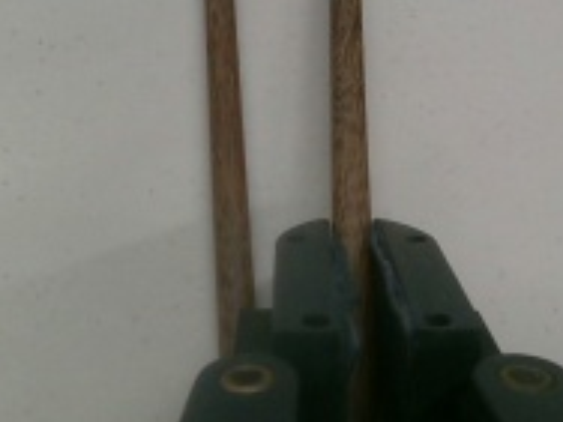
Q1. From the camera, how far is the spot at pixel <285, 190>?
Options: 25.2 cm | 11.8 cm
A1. 11.8 cm

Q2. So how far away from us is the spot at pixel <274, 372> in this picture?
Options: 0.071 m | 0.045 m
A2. 0.071 m

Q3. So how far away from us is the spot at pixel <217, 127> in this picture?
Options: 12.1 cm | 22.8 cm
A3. 12.1 cm

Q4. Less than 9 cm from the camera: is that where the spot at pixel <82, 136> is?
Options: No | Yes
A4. No

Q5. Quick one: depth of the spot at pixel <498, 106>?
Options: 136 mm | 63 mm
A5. 136 mm

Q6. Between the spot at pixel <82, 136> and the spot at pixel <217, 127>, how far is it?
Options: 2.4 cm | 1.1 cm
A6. 2.4 cm

